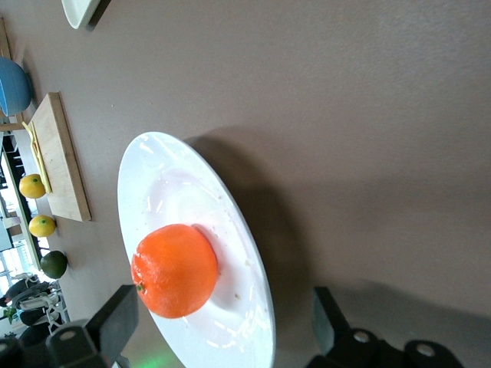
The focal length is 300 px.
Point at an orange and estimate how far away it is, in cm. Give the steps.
Pixel: (174, 267)
Endpoints: (158, 229), (191, 312)
Size in pixels = √((191 - 158)² + (312 - 229)²) = 89 px
Actual size ≈ 6.9 cm
Depth = focal length · actual size / size in pixels = 300 · 6.9 / 89 = 23.3 cm
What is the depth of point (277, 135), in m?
0.179
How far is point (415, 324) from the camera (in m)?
0.143
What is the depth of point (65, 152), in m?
0.524
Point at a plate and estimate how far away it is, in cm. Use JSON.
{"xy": [167, 185], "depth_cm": 26.5}
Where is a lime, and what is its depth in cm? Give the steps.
Pixel: (54, 262)
Endpoints: (46, 255), (64, 273)
Size in pixels = √((64 - 46)² + (273 - 255)²) = 25 px
Actual size ≈ 7.1 cm
Depth = focal length · actual size / size in pixels = 300 · 7.1 / 25 = 85.2 cm
